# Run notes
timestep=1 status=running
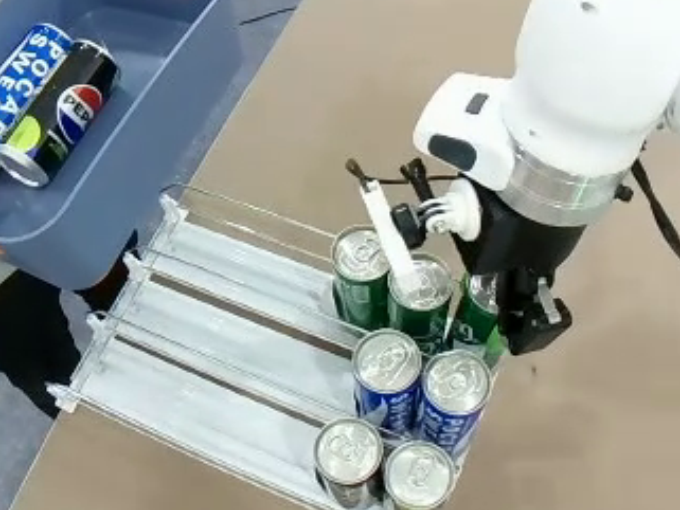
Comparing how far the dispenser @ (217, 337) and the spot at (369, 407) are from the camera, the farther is the dispenser @ (217, 337).
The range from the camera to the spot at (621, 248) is 76 centimetres.
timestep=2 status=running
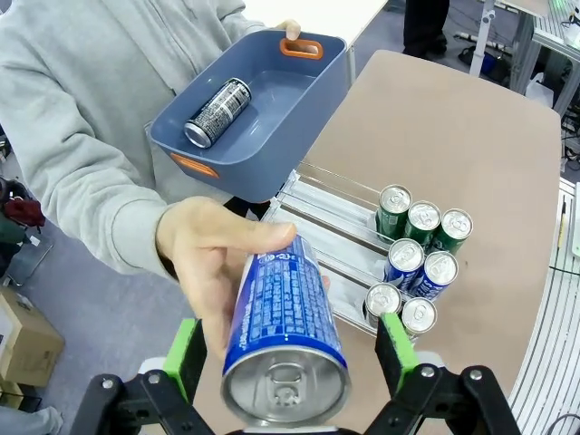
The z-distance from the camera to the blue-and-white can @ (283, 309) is 13 centimetres.
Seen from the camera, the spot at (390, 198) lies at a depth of 50 centimetres.
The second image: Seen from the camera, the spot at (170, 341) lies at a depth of 148 centimetres.
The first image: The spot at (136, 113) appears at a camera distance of 51 centimetres.
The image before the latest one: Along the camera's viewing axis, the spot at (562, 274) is 75 centimetres out.
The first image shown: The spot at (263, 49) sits 217 centimetres from the camera.
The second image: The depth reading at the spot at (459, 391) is 9 centimetres.
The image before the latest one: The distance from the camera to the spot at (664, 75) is 35 centimetres.
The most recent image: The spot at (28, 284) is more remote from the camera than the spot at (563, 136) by 38 centimetres.
